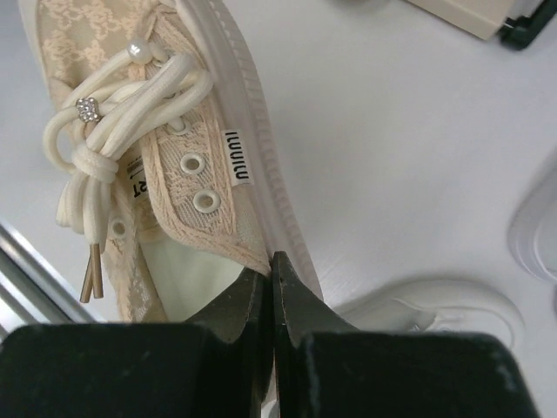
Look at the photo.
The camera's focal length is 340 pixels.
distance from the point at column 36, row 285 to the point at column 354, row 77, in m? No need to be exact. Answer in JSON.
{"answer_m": 0.39}
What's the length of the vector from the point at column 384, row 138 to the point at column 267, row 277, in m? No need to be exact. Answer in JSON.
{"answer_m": 0.27}
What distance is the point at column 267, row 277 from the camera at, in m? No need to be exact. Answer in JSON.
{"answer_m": 0.11}
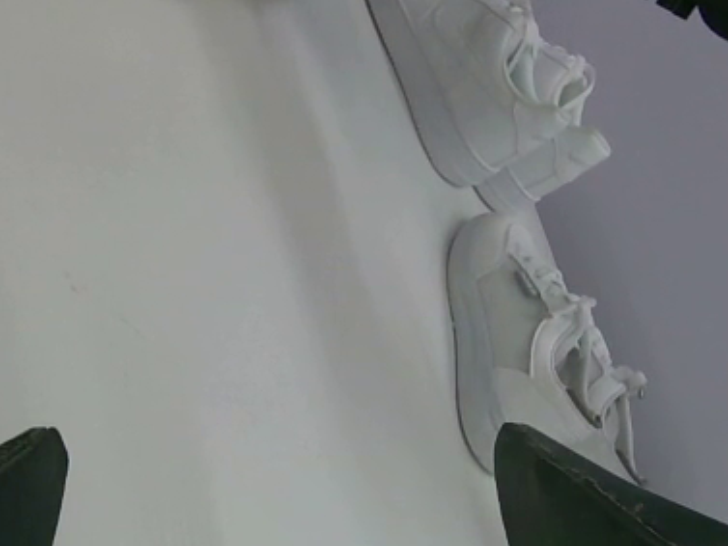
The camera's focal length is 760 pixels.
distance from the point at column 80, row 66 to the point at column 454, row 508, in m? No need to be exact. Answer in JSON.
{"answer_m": 0.36}
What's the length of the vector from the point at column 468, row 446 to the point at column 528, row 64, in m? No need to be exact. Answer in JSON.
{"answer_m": 0.35}
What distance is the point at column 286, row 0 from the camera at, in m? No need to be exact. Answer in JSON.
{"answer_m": 0.60}
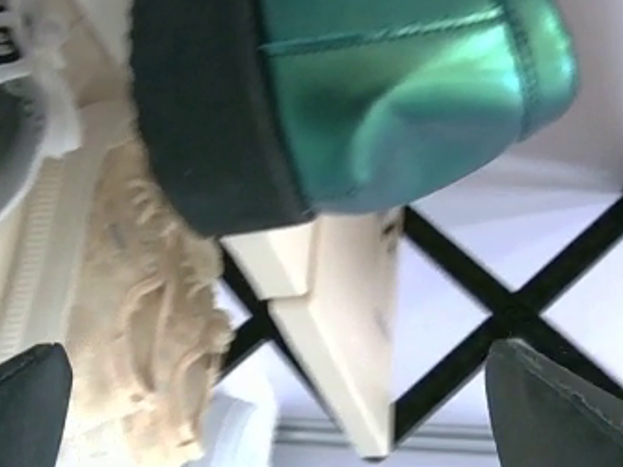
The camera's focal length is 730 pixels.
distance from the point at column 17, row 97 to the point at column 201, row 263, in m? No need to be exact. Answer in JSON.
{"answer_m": 0.19}
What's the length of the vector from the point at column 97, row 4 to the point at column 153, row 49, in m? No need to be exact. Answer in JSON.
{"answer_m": 0.04}
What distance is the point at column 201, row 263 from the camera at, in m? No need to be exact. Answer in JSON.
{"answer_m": 0.51}
